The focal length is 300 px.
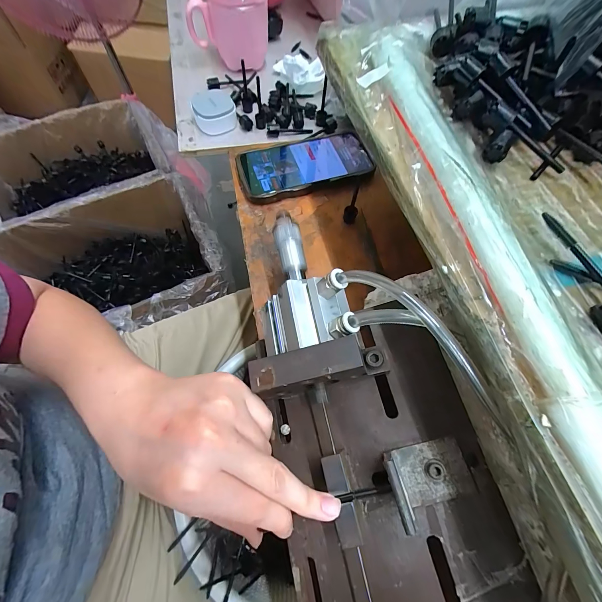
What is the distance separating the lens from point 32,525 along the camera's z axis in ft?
0.776

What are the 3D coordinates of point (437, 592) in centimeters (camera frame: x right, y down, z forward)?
(8.3, 17.9, 18.1)

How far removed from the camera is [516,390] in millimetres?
141

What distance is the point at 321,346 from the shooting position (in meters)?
0.182

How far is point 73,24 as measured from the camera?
71.1cm

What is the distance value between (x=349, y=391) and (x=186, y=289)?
1.487ft

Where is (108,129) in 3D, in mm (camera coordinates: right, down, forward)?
(-546, -487, 840)

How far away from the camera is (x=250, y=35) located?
46.7 centimetres

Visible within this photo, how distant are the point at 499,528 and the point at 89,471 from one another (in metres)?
0.354

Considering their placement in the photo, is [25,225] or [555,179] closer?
[555,179]

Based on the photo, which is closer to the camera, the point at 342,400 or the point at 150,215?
the point at 342,400

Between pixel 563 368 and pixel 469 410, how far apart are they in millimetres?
110

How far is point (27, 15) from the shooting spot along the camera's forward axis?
27.66 inches

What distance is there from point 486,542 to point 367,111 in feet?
1.005

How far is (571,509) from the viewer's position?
0.124 meters

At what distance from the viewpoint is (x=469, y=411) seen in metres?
0.224

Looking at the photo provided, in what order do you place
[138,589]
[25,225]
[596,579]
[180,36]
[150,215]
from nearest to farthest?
[596,579] < [138,589] < [180,36] < [25,225] < [150,215]

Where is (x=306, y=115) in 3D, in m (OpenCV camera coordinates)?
(0.008, -0.263, 0.421)

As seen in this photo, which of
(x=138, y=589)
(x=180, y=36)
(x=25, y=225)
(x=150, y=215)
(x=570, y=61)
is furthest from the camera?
(x=150, y=215)

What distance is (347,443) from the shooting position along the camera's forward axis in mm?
223

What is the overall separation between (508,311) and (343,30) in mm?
283

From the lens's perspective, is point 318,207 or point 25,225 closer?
point 318,207

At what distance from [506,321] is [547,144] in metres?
0.161
